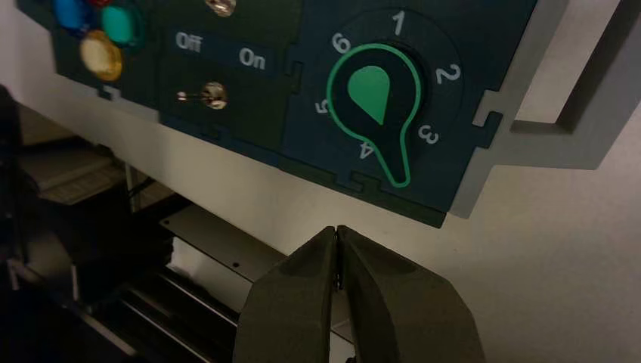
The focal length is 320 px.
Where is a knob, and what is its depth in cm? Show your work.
Position in the image: (373, 106)
Edge pixels: (328, 106), (413, 119)
Size in the image = sqrt((413 - 328)**2 + (119 - 106)**2) = 86 px
Physical size ~ 3.8 cm
Distance = focal length * physical size / size in the image = 320 * 3.8 / 86 = 14.1 cm
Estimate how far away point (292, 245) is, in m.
0.327
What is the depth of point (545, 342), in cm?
25.3
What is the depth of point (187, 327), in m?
0.364
